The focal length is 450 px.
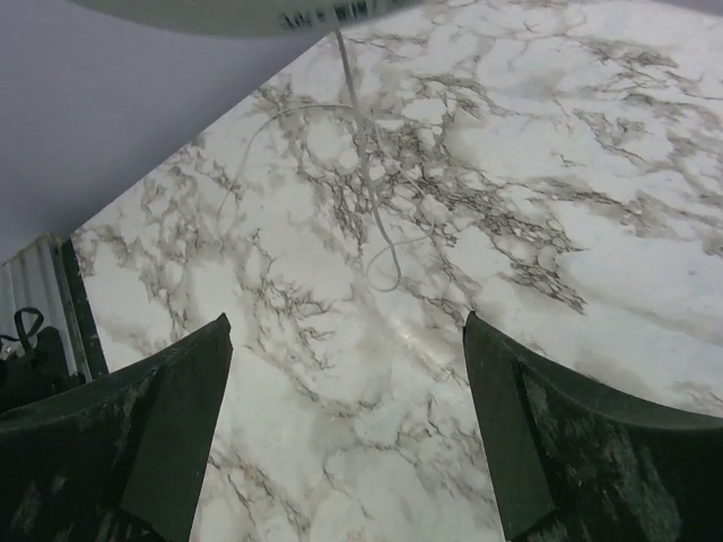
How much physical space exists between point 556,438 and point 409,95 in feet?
1.68

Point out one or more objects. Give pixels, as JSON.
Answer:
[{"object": "white strand", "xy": [375, 213]}]

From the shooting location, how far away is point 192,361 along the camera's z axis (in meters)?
0.12

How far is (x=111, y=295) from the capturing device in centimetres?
53.3

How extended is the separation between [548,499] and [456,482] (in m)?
0.25

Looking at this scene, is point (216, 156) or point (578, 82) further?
point (216, 156)

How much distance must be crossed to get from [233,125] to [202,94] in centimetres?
7.6

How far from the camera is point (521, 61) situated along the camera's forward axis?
497 millimetres

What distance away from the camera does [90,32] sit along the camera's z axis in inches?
21.12

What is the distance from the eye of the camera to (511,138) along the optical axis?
44.6cm

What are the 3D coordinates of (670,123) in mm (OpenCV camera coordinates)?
(274, -134, 392)

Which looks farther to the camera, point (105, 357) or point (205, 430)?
point (105, 357)

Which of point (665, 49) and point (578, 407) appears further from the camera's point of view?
point (665, 49)

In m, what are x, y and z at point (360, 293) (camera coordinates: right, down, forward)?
(-0.003, 0.018, 0.413)

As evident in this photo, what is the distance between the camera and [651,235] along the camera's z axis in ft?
1.14

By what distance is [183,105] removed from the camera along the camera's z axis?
0.64 m

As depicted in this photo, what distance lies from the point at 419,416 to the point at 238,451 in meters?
0.16

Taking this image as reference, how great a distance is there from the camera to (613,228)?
361mm
